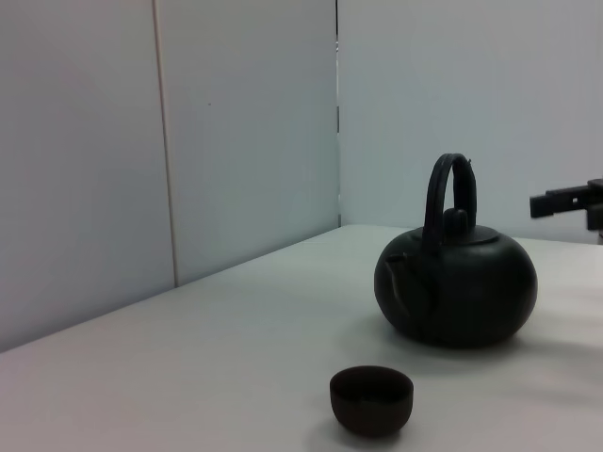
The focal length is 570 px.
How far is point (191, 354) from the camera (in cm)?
48.6
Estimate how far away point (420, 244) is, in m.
0.473
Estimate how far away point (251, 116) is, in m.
0.773
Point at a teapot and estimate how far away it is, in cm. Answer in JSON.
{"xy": [457, 282], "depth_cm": 44.5}
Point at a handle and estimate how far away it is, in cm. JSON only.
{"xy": [465, 197], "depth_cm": 51.3}
